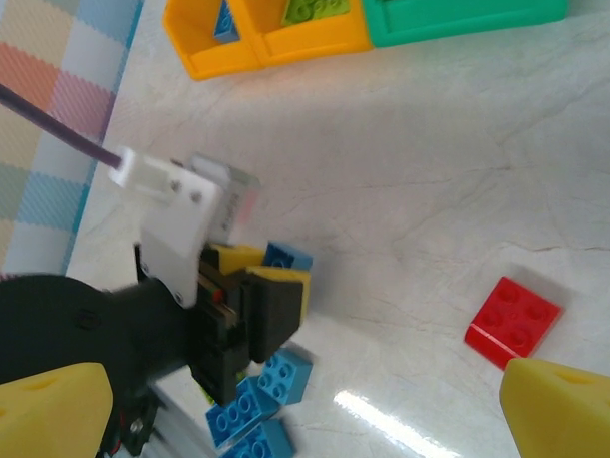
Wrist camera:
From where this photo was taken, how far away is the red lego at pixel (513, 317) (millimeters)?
That's 210 millimeters.
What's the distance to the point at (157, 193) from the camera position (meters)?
The depth is 0.206 meters.
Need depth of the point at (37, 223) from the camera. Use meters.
Its depth is about 0.656 meters.
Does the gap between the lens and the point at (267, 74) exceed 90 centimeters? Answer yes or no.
No
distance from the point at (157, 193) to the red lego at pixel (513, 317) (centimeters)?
Straight line: 20.0 centimeters.
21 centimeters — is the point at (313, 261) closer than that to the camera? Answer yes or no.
No
